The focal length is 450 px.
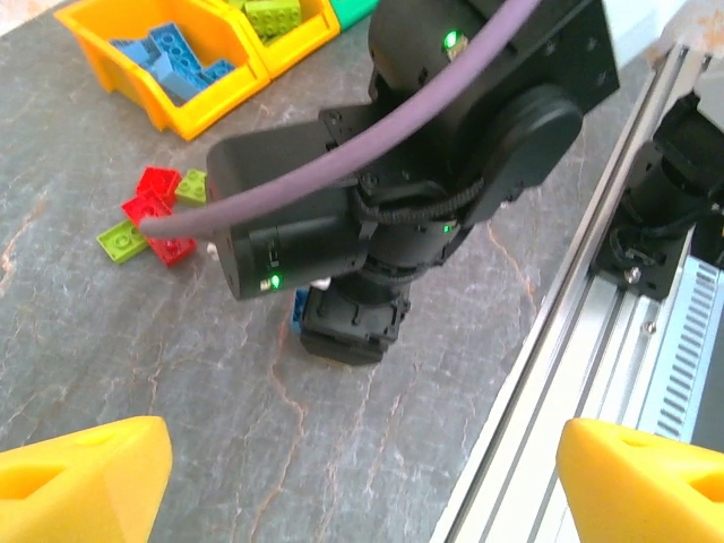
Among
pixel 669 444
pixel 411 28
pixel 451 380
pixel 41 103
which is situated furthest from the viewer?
pixel 41 103

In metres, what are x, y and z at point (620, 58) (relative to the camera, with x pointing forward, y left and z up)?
(0.154, -0.092, 0.075)

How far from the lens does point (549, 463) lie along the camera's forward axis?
0.337 meters

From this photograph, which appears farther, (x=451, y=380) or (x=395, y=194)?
(x=451, y=380)

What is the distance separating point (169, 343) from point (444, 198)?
282mm

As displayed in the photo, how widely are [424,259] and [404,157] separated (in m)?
0.069

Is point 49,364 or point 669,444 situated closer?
point 669,444

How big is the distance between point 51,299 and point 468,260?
0.373 metres

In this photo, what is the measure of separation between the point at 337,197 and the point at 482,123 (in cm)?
6.0

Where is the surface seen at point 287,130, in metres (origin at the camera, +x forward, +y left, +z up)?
(0.177, 0.027, 0.056)

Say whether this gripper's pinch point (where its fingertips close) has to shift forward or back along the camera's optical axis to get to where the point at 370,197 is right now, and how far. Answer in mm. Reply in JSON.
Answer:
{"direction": "forward", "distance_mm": 77}

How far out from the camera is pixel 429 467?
331 millimetres

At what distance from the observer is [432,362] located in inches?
14.60

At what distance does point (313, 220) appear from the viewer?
178 mm

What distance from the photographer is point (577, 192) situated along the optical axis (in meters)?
0.466

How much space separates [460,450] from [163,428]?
293mm

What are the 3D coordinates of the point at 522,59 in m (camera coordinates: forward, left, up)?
(0.132, -0.050, 0.064)

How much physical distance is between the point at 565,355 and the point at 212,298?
30.8 cm

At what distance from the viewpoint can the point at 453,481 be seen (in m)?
0.327

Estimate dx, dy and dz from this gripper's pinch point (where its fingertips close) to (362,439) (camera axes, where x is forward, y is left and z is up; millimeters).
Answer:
(245, -3, -93)

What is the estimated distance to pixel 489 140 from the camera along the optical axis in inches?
5.99

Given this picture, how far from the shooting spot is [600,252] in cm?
42.1

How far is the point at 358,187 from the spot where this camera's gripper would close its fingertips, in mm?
103

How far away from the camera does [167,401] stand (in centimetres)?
34.5

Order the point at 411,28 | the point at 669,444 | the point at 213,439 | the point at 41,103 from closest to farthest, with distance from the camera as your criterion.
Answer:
the point at 669,444, the point at 411,28, the point at 213,439, the point at 41,103

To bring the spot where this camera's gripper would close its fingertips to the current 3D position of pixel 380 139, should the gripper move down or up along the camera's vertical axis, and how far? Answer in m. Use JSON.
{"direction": "up", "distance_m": 0.075}
